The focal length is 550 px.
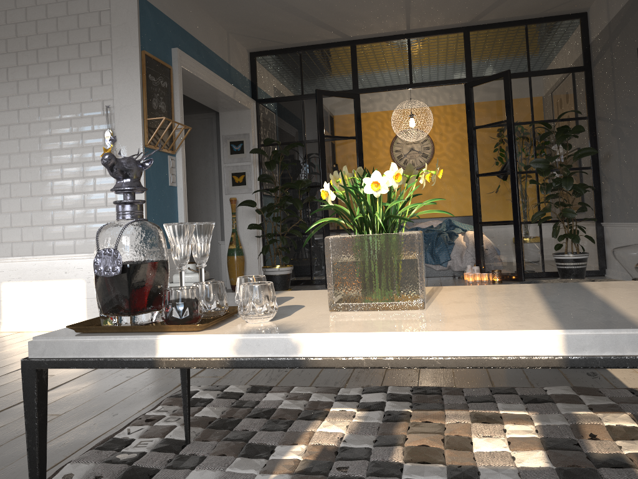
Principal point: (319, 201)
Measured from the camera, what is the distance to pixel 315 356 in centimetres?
102

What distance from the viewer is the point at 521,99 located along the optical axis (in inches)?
252

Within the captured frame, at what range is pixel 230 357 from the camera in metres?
1.05

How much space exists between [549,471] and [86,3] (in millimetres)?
4476

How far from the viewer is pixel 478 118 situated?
6.39m

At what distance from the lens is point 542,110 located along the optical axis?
250 inches

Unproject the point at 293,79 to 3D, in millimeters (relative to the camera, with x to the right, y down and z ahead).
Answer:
(-327, -1544, 6969)

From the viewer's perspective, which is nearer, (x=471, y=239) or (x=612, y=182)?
(x=612, y=182)

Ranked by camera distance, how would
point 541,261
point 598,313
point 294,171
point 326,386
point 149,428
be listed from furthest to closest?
point 294,171 → point 541,261 → point 326,386 → point 149,428 → point 598,313

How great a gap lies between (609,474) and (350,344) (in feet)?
3.10

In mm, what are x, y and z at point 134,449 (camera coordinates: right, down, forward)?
(-592, 797, 1772)

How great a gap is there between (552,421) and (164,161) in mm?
3639

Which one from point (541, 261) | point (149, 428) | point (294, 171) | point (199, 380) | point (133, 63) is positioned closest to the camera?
point (149, 428)

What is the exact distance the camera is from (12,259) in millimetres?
4472

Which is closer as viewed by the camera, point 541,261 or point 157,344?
point 157,344

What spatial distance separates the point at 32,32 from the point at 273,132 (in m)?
3.10

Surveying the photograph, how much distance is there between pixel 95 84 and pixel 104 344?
3730 millimetres

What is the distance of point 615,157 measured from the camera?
18.5ft

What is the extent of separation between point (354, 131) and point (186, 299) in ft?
18.8

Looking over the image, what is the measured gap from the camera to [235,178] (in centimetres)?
691

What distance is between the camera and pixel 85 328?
1142mm

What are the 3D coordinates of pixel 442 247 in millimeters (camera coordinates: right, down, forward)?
(1541, 577, 6905)
